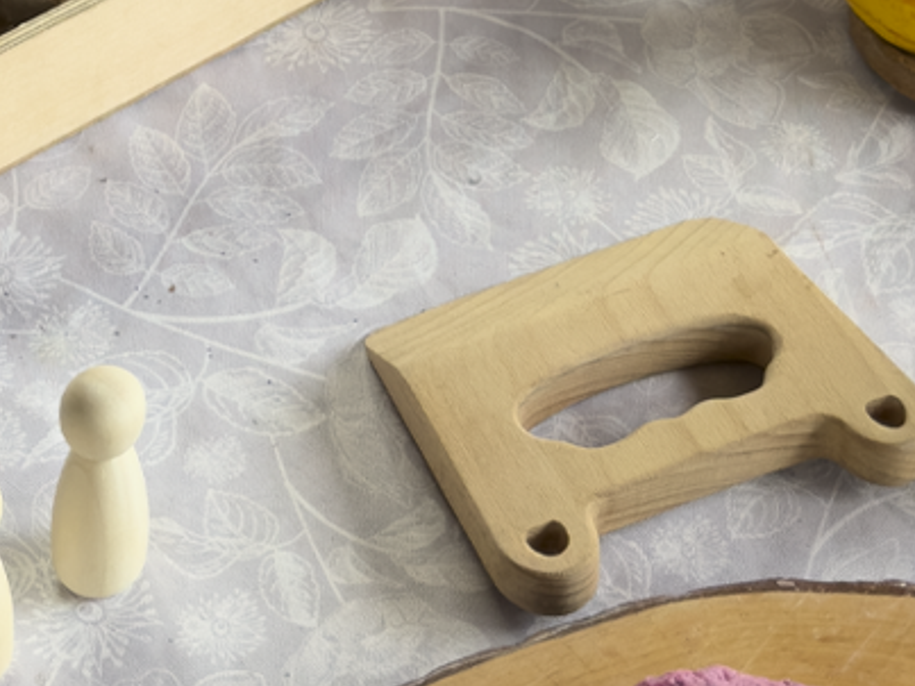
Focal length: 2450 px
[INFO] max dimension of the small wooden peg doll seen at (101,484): 5.5 cm
